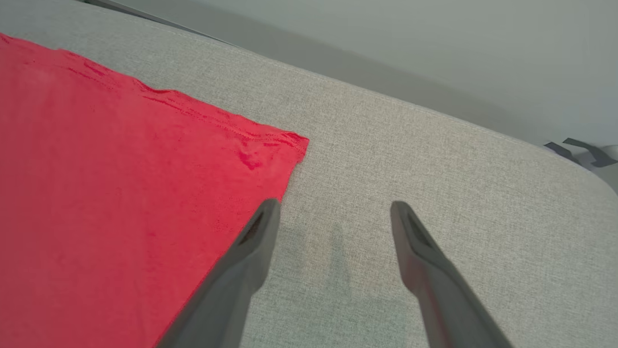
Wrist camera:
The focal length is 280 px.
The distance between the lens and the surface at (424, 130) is 27.5 cm.
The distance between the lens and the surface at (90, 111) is 24.7 cm.
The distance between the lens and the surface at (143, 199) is 22.9 cm.
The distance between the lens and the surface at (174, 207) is 22.8 cm.
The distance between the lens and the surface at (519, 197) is 25.9 cm.
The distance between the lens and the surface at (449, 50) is 37.2 cm.
